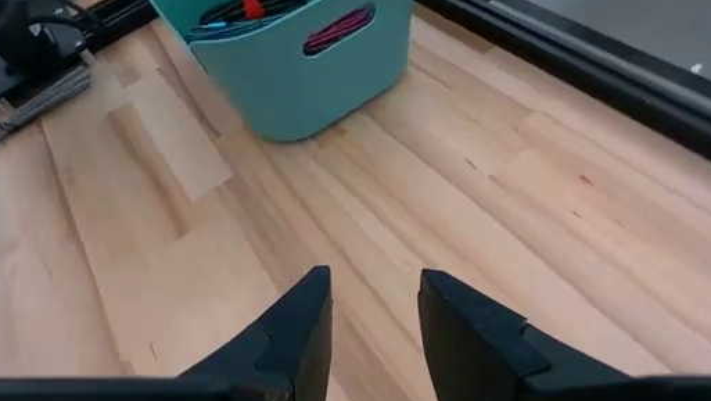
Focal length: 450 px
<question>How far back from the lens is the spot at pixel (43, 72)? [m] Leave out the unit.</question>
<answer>0.499</answer>
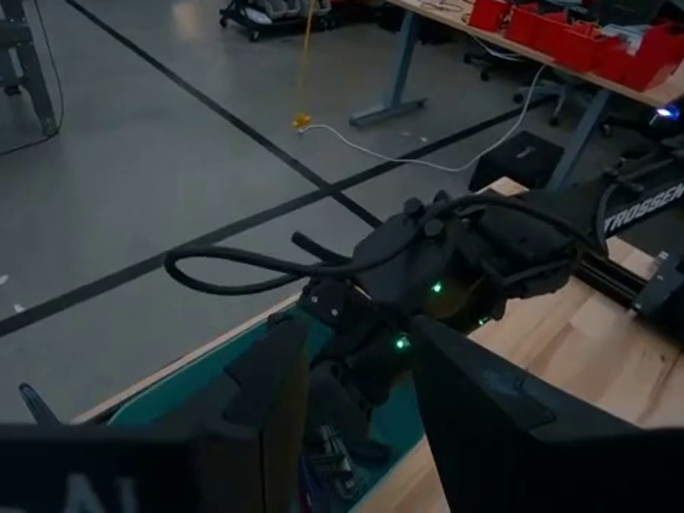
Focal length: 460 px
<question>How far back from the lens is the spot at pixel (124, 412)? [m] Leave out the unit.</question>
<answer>0.386</answer>
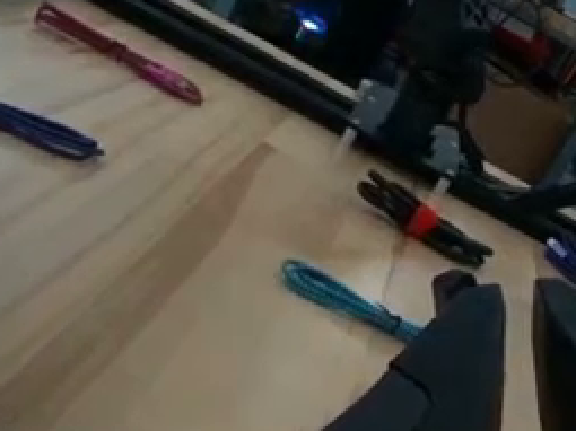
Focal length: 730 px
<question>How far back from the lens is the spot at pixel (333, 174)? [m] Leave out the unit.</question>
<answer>0.665</answer>
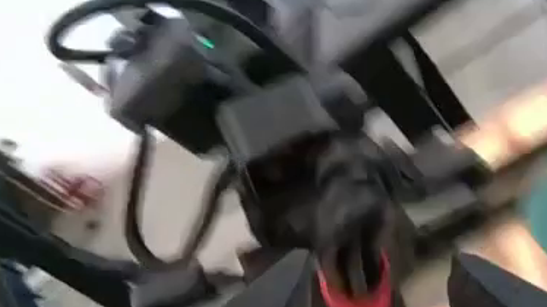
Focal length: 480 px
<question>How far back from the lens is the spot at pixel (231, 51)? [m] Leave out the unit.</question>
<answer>0.262</answer>
